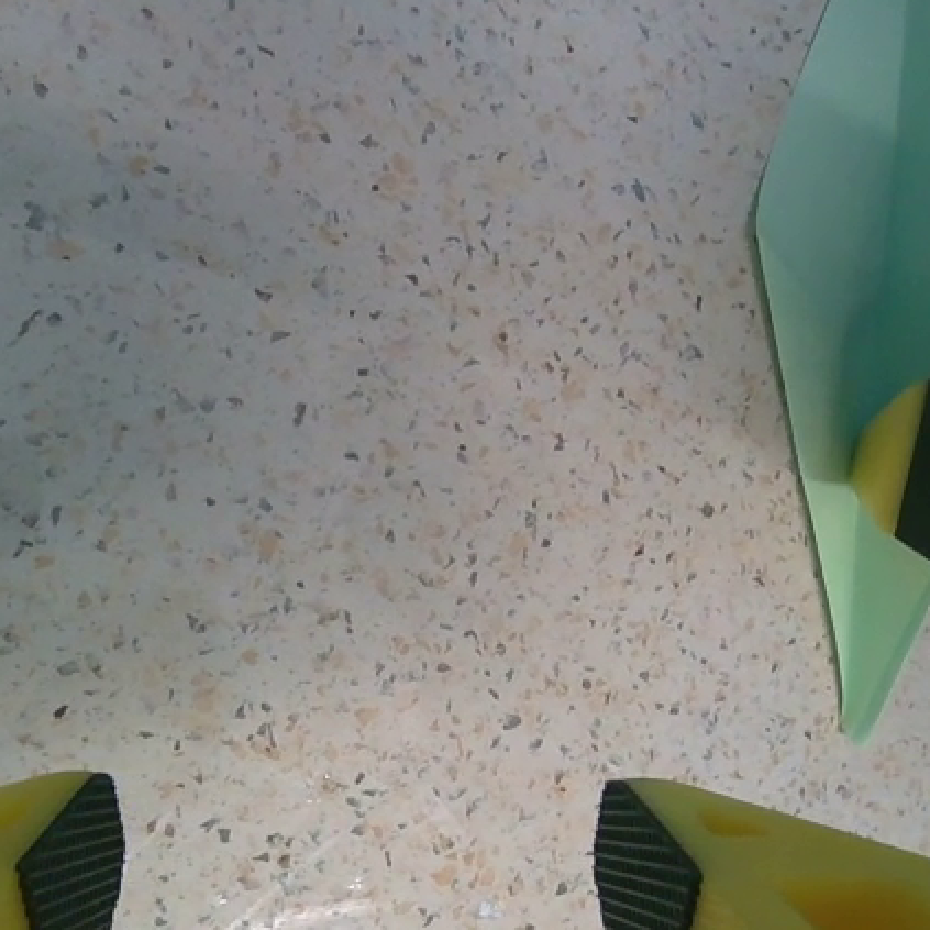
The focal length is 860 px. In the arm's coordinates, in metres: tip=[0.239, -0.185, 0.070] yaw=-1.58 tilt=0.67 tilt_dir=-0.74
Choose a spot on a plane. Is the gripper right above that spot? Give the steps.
Plane: pixel (887, 240)
Where the gripper would land: (195, 702)
Offset right in the image ≈ 0.190 m
Offset up in the image ≈ 0.106 m
Image right, in the arm's axes = (cos(yaw), sin(yaw)) = (cos(-1.58), sin(-1.58)) = (-0.009, -1.000)
Image up, in the arm's axes = (-sin(yaw), cos(yaw)) = (1.000, -0.009)
Move = offset right * image right + offset up * image up = 0.190 * (-0.009, -1.000) + 0.106 * (1.000, -0.009) = (0.104, -0.191) m
Goal = tip + move = (0.239, -0.185) + (0.104, -0.191) = (0.343, -0.376) m
Length of the move = sqrt(0.104^2 + (-0.191)^2) = 0.217 m
Lined up (within 0.02 m)? 0.217 >= 0.02, so no
